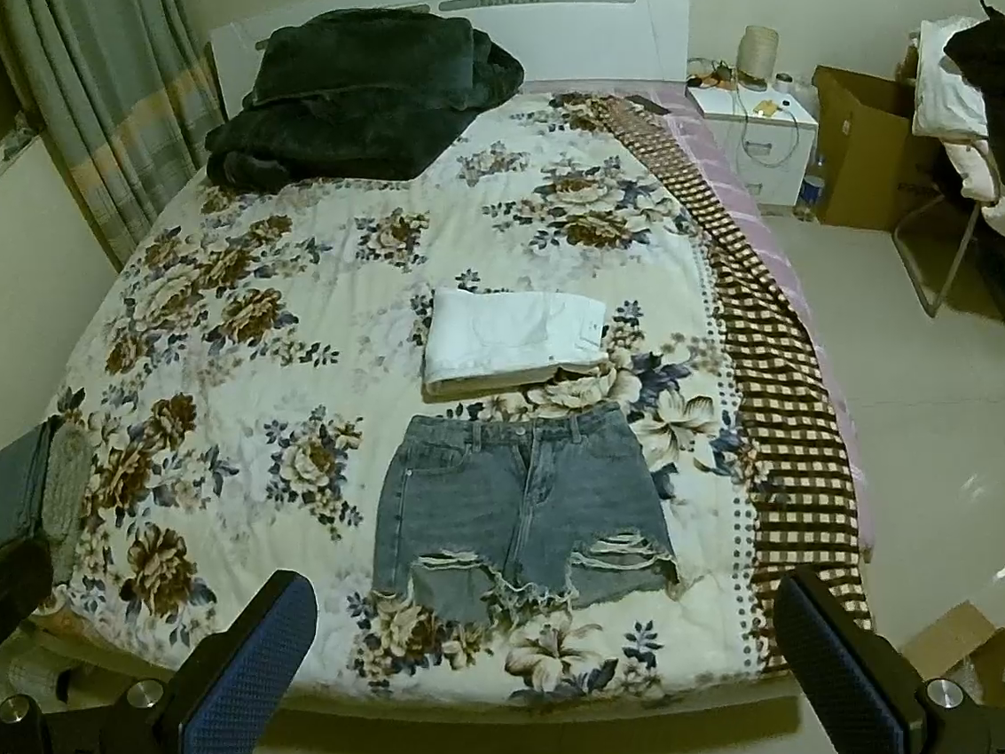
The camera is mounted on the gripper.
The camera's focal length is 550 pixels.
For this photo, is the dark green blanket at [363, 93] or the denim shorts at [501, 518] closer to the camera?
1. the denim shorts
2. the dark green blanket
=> 1. the denim shorts
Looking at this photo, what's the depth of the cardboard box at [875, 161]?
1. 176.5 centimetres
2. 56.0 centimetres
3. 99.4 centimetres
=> 1. 176.5 centimetres
